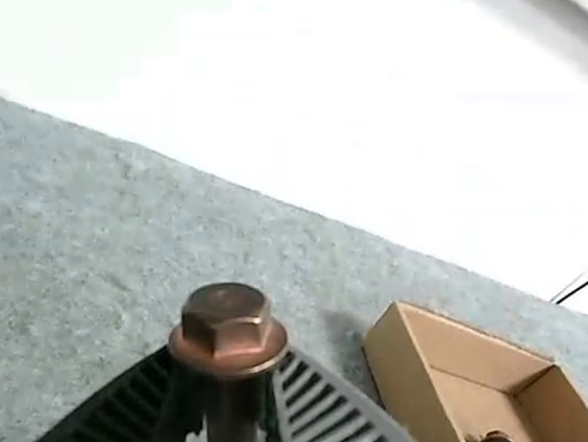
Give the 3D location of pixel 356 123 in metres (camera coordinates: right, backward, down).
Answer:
(0.050, -0.535, -0.079)

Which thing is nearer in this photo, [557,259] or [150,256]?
[150,256]

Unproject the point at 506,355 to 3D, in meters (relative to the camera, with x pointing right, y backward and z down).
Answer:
(0.148, -0.458, 0.094)

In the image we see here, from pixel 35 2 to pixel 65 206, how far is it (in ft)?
0.46

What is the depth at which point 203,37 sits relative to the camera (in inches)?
17.78

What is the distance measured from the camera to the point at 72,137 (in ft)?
1.41

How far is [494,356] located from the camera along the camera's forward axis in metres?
0.46

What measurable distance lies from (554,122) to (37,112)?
44.4cm

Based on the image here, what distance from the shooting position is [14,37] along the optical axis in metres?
0.41

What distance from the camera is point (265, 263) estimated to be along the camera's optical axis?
1.453 ft

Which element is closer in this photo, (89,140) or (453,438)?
(453,438)

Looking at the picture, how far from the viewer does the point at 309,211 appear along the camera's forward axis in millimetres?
563

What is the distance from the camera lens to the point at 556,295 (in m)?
0.76

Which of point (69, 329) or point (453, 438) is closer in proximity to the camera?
point (69, 329)

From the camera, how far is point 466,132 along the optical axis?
57.8 centimetres

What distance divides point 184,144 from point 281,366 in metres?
0.40

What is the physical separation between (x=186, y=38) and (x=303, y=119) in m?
0.12

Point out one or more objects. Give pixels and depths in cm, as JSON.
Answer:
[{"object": "copper bolt", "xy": [227, 331], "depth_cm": 10.6}]
